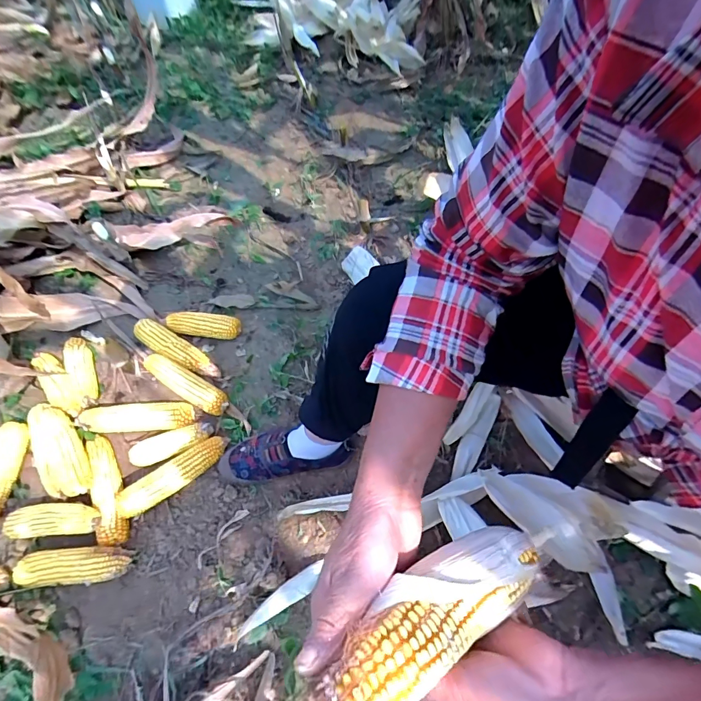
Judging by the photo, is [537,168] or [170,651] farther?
[170,651]

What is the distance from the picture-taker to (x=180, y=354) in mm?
869

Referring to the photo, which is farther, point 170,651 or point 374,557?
point 170,651

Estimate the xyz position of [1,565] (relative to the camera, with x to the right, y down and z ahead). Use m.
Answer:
(-0.601, 0.370, 0.698)

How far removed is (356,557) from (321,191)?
3.630 ft

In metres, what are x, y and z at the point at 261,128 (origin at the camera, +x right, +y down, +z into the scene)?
(-0.329, -0.816, 1.488)

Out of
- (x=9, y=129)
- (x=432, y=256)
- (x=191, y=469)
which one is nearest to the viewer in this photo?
(x=432, y=256)

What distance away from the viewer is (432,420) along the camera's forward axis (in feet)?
1.03

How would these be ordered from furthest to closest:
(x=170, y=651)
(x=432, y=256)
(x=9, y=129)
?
(x=9, y=129) > (x=170, y=651) > (x=432, y=256)

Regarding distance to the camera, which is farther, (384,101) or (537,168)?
(384,101)

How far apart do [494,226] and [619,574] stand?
65.3 centimetres

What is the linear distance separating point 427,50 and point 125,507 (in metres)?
1.59

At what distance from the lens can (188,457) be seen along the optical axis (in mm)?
752

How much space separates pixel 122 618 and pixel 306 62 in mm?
1795

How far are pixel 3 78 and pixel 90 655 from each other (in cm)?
205.2

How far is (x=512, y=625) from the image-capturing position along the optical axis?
0.924ft

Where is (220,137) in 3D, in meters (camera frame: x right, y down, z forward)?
(-0.490, -0.803, 1.526)

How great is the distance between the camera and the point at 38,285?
108.1cm

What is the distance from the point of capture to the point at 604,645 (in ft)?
1.94

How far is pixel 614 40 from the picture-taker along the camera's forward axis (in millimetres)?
177

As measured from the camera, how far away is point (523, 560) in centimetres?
30.0

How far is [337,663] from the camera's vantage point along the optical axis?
22.5 cm

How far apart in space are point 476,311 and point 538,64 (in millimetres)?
168
